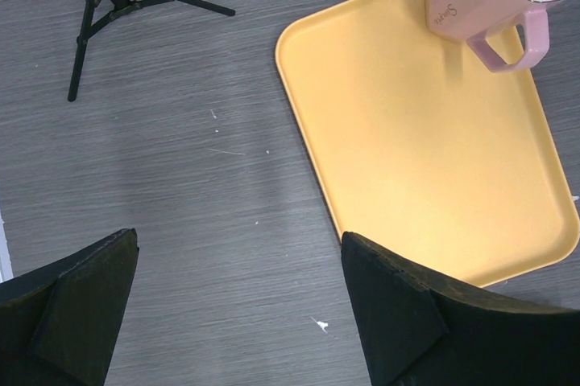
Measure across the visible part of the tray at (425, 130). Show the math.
Real size ≈ 22.4 cm
Edges: (319, 179), (539, 100)
Apparent size = √((539 - 319)² + (179 - 100)²) = 234 px
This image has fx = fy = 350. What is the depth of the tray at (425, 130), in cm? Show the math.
Depth = focal length × real size / apparent size = 350 × 22.4 / 234 = 33.5 cm
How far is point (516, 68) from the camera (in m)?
0.258
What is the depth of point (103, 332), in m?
0.114
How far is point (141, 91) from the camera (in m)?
0.355
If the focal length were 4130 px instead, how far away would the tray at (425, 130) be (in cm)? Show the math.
Depth = focal length × real size / apparent size = 4130 × 22.4 / 234 = 395.4 cm
